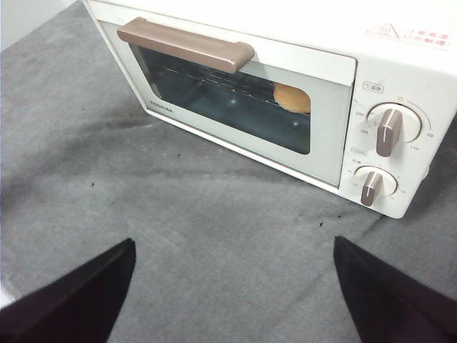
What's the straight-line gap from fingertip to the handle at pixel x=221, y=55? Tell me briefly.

17.3 centimetres from the fingertips.

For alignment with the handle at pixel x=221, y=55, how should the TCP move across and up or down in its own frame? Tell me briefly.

Move the gripper 1.0 centimetres left and 6.5 centimetres up.

